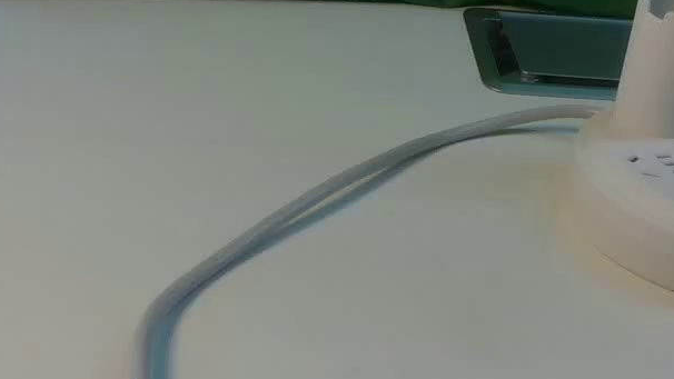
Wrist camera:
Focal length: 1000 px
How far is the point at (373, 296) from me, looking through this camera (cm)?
Depth: 37.3 cm.
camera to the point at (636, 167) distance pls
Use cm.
About 41.3 cm.
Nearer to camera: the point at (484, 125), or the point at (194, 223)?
The point at (194, 223) is closest.
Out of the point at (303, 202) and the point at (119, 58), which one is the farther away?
The point at (119, 58), by depth.
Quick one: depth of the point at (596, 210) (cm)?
The camera is 40.8 cm from the point at (596, 210).
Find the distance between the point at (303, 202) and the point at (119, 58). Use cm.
I'd say 15.6 cm.
